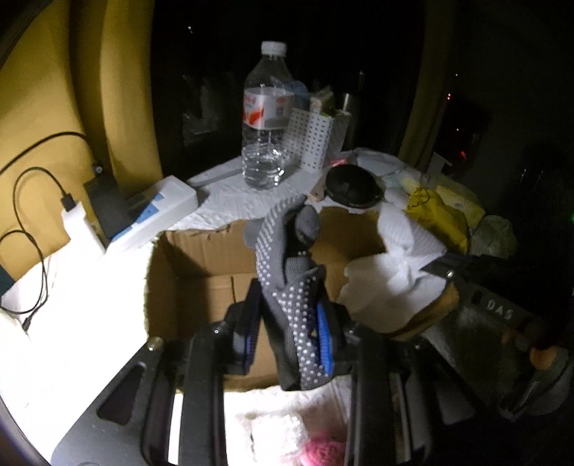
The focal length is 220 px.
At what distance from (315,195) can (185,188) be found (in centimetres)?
19.7

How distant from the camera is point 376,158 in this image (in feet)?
1.379

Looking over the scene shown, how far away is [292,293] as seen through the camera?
9.6 cm

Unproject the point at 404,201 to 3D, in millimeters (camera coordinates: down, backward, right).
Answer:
(-53, -348, 211)

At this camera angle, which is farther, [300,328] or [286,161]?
[286,161]

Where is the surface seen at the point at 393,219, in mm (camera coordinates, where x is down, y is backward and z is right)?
(-9, -151, 81)

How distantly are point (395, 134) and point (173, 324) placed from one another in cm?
84.0

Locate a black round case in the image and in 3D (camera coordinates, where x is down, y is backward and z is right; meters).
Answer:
(352, 186), at (-0.066, -0.312, 0.099)

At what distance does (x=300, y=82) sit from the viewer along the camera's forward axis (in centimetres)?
32.2

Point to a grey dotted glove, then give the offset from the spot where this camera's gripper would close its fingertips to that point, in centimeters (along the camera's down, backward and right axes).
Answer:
(287,265), offset (-1.8, 2.6, 0.1)

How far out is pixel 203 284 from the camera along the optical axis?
8.03 inches

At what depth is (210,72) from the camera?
1.165ft

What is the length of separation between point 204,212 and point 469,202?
0.459 meters

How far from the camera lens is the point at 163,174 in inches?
12.42

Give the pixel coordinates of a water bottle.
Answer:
(266, 118)

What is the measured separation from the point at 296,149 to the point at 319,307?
0.354 metres

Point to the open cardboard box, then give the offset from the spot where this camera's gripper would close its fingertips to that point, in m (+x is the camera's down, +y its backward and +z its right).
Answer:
(201, 251), offset (-0.017, -0.056, -0.075)

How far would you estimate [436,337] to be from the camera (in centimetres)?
19.4

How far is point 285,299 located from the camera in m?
0.096

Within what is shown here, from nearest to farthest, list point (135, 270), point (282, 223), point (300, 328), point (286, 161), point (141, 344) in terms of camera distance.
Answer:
point (300, 328), point (282, 223), point (141, 344), point (135, 270), point (286, 161)

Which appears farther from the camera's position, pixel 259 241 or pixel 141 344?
pixel 141 344

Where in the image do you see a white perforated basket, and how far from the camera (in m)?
[316,136], 0.353 m
